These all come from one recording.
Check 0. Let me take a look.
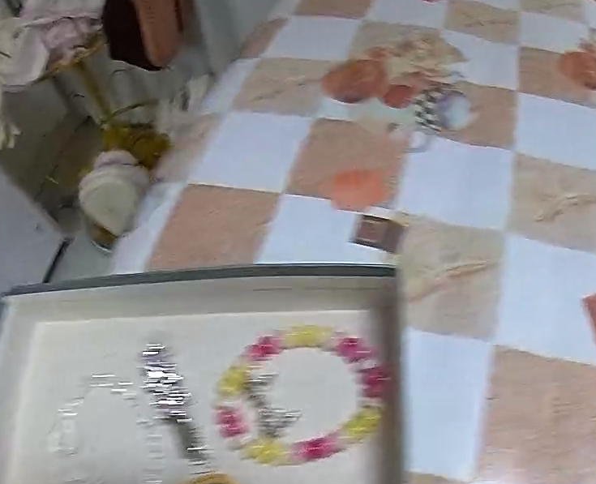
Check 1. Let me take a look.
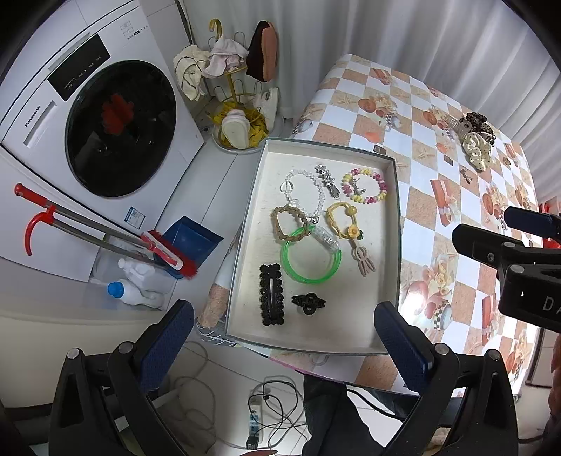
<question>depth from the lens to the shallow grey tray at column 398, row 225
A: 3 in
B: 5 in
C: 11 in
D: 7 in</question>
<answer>C</answer>
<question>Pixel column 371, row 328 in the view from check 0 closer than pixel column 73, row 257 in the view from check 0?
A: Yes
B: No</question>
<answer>A</answer>
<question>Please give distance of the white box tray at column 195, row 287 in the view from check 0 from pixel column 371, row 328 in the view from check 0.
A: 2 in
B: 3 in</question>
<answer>B</answer>
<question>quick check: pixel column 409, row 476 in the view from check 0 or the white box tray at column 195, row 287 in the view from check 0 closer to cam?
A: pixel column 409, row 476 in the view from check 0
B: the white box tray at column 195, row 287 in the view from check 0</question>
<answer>A</answer>
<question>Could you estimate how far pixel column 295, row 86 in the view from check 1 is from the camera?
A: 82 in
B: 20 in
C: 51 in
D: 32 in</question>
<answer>D</answer>
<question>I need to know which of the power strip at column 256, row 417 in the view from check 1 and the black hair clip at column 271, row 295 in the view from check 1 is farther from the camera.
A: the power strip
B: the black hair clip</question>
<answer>A</answer>
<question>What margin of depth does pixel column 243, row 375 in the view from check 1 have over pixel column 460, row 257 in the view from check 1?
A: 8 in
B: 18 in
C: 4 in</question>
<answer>B</answer>
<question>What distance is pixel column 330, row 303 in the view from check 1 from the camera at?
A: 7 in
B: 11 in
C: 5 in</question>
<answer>B</answer>
